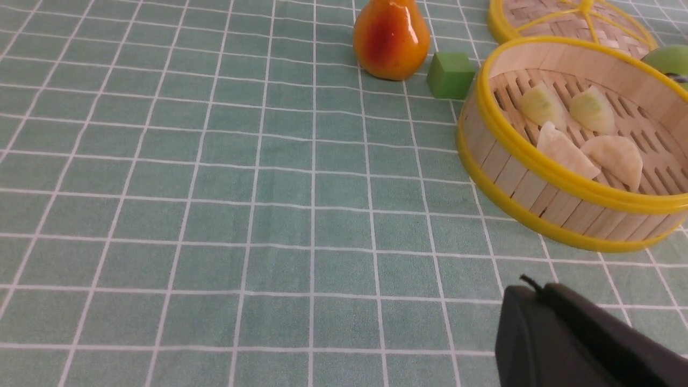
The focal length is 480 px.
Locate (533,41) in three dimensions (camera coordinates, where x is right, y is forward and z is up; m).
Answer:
(0.188, 0.492, 0.159)

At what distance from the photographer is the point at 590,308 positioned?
4.04 inches

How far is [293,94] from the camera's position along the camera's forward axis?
483 millimetres

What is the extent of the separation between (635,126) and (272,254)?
0.377m

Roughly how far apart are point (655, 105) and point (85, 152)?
533 mm

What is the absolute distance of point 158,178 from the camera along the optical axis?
0.392 metres

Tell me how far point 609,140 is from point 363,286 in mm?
256

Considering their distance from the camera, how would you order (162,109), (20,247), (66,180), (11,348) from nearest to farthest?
(11,348) → (20,247) → (66,180) → (162,109)

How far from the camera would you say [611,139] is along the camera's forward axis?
424 millimetres

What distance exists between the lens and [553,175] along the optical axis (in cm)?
37.1

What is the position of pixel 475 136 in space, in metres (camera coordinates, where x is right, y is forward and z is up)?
(0.113, 0.428, 0.056)

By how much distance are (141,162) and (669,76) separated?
0.521 metres

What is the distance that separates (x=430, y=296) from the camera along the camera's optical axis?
356 mm

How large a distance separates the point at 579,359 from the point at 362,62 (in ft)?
1.480

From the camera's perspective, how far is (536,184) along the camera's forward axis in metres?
0.385

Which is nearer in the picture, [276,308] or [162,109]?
[276,308]

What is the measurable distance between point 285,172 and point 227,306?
13.1cm

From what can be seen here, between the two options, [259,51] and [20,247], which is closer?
[20,247]

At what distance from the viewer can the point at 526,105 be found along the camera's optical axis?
1.517ft

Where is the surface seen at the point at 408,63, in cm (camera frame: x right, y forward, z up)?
(6.3, 49.3, 13.8)

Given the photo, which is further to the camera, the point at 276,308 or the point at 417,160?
the point at 417,160

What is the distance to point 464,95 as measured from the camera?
20.08 inches

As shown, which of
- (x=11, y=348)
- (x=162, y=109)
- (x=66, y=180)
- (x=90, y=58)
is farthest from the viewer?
(x=90, y=58)
